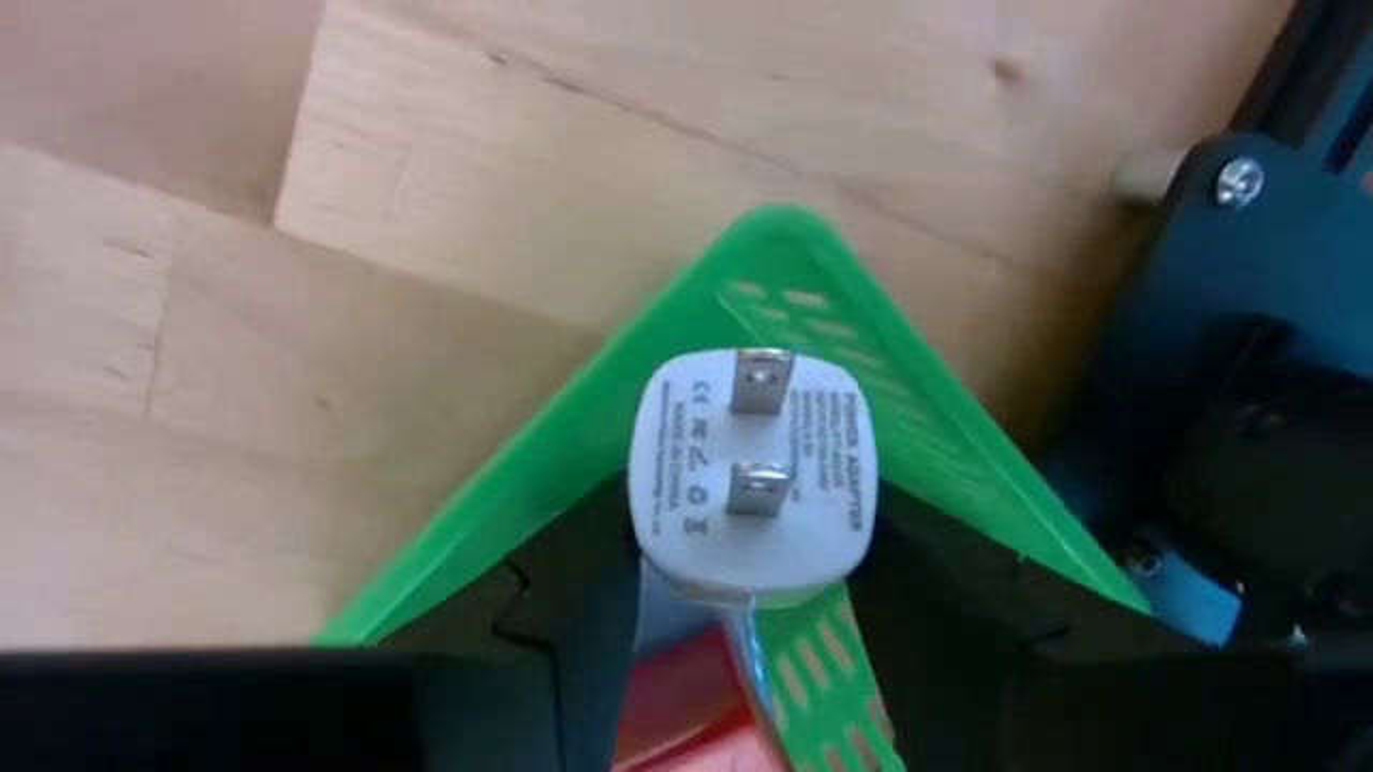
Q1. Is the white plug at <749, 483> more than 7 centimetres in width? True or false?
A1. False

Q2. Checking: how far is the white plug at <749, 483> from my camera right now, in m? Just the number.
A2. 0.081

